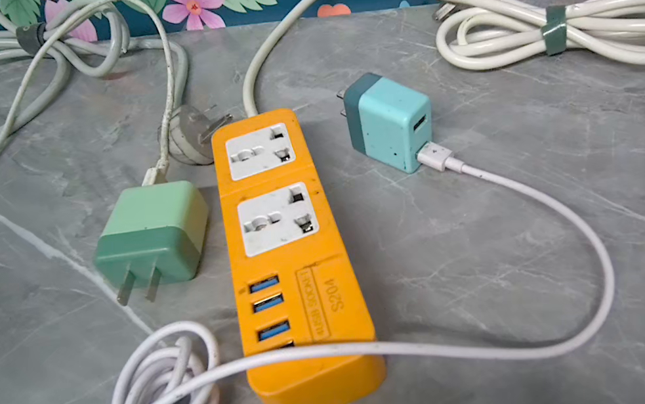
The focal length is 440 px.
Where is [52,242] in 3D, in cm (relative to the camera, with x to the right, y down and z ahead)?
(-15.3, 2.3, 28.6)

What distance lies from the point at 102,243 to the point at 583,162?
0.262m

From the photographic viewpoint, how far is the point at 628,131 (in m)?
0.245

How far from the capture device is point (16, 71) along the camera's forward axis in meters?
0.447

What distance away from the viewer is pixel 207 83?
38.0 cm

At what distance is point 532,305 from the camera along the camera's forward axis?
18.7cm

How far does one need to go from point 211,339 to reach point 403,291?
0.288 ft

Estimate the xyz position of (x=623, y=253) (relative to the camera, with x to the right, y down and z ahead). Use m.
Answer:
(0.147, 0.023, 0.193)

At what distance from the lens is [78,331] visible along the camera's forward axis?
0.237 metres

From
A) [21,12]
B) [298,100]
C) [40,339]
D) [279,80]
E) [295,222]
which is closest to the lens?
[295,222]

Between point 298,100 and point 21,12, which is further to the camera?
point 21,12

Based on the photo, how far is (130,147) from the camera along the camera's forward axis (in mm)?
337

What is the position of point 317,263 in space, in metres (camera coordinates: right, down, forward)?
(0.000, 0.025, 0.191)

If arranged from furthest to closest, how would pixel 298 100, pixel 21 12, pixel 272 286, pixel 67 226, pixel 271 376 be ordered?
pixel 21 12 > pixel 298 100 > pixel 67 226 > pixel 272 286 > pixel 271 376

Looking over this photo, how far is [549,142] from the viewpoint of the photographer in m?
0.253

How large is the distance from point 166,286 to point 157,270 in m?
0.012

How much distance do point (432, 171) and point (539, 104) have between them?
0.305 ft

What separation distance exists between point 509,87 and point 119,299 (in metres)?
0.268

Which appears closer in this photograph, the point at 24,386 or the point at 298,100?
the point at 24,386

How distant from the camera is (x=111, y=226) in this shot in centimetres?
24.2

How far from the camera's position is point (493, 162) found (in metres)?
0.252

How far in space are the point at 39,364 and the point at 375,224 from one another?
0.565 ft

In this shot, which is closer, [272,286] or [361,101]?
[272,286]
